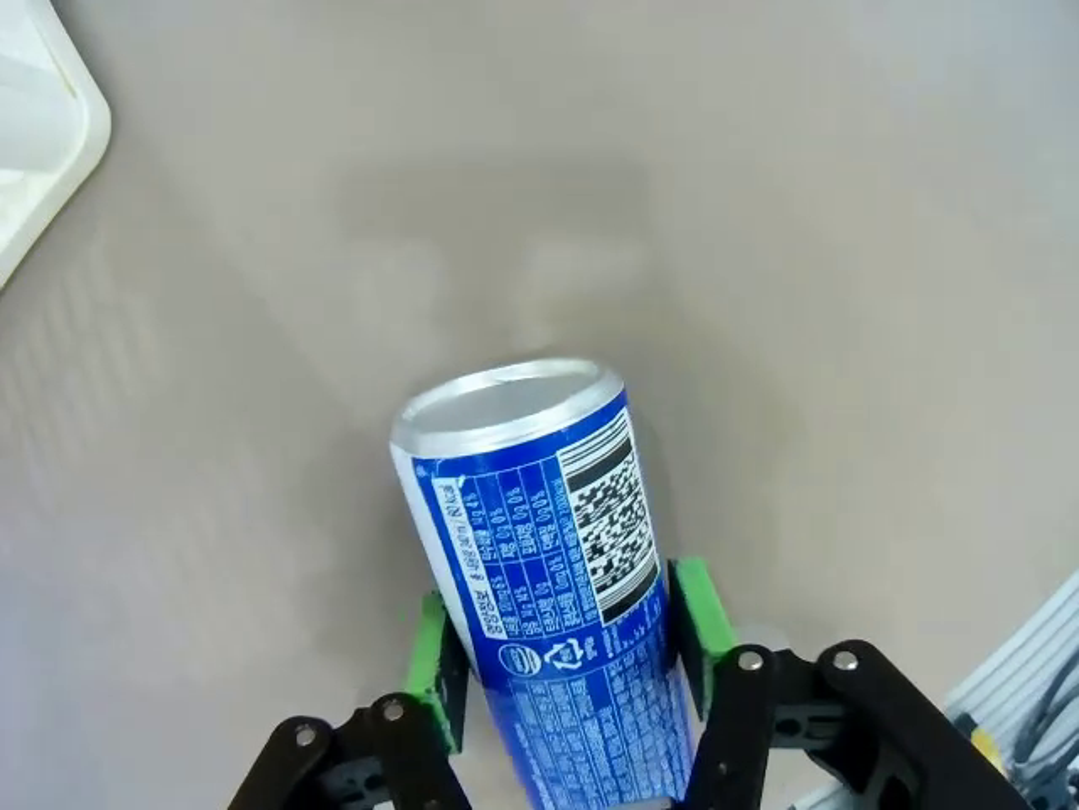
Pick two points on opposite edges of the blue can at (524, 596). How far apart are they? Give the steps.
True size ~ 4.6 cm
Opposite edges: (450, 613), (663, 565)
Apparent size = sqrt((663 - 450)**2 + (613 - 565)**2) = 218 px
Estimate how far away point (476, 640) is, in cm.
12.0
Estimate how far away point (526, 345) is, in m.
0.155
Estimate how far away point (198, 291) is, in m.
0.143
